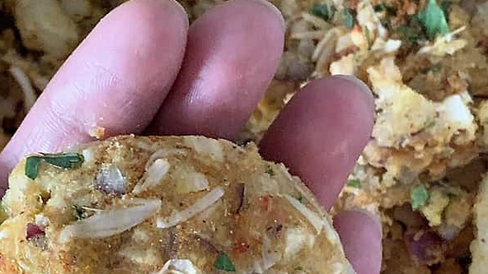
[request] How far into the scene is the green herb flake at (53, 161), counting from the camera?
A. 24.5 centimeters
B. 16.4 centimeters
C. 11.0 centimeters
[reply] A
